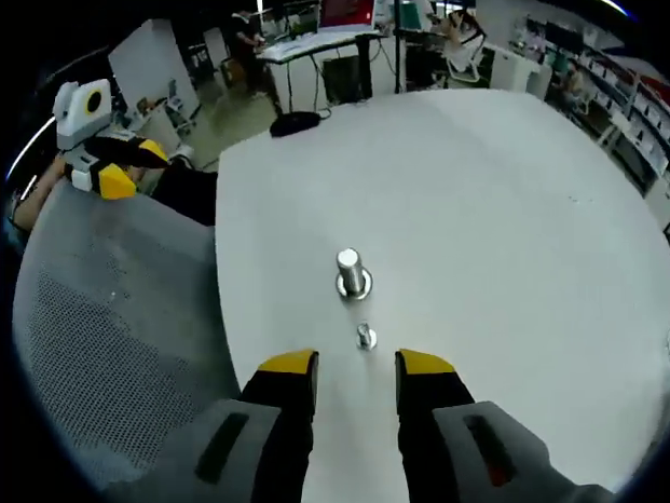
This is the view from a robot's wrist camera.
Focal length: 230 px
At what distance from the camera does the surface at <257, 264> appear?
28.1 cm

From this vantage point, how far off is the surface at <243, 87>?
334.5 cm

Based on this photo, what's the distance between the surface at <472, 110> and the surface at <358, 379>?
62.3 cm

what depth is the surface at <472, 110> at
42.0 cm

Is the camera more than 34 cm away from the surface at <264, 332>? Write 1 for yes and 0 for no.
0

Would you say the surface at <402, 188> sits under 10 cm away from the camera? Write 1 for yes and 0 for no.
0

